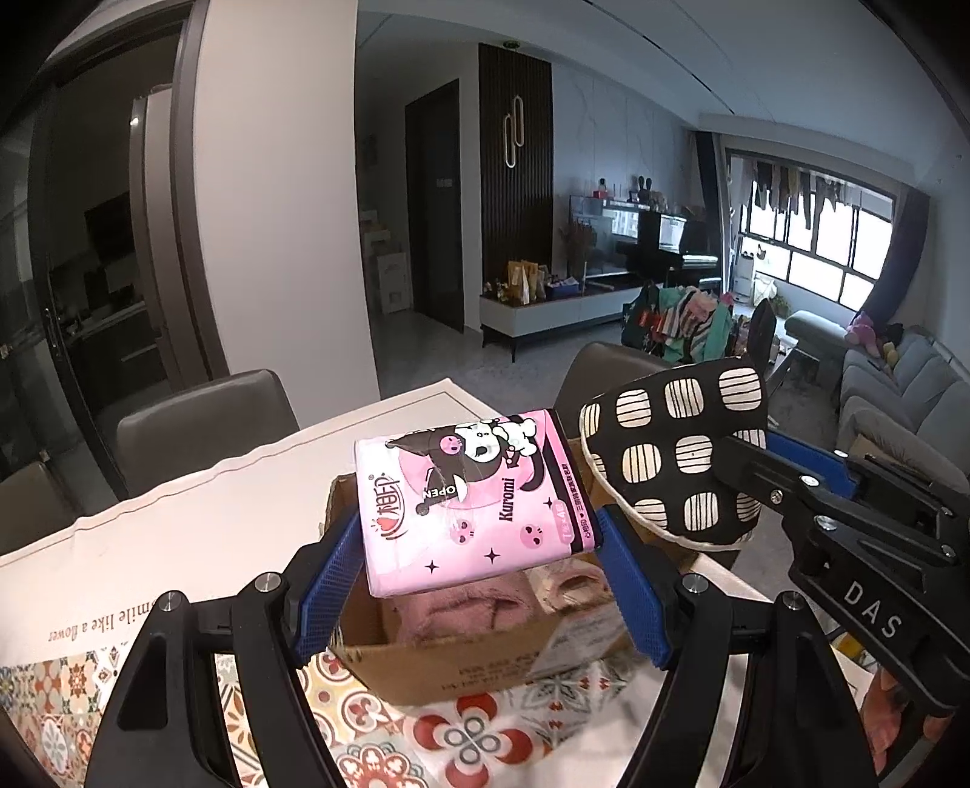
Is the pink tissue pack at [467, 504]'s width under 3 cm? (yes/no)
no
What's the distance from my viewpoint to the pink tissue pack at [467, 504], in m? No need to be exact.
0.11 m
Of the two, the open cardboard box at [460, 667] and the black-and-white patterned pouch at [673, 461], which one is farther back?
the open cardboard box
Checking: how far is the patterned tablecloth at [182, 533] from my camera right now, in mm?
375 mm
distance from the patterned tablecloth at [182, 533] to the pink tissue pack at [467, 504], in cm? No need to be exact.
51 cm
